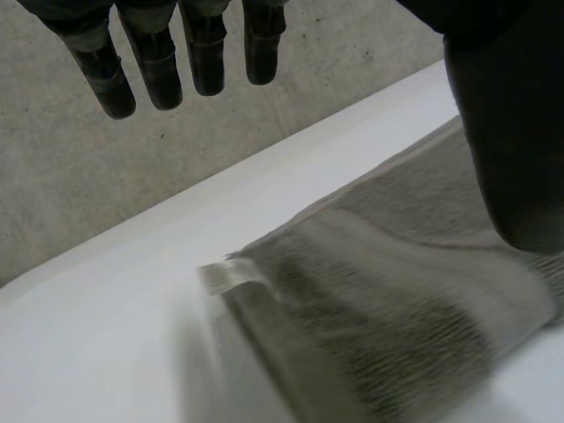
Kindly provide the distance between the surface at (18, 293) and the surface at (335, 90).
Approximately 628 millimetres.
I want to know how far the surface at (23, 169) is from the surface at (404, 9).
Just about 747 millimetres.
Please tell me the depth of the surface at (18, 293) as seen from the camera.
About 522 millimetres from the camera.
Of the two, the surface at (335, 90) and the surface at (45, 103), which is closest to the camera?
That's the surface at (45, 103).
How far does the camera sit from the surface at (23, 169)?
Roughly 573 millimetres.
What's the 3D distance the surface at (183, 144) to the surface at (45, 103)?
About 214 millimetres.
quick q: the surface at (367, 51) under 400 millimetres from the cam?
Nope.
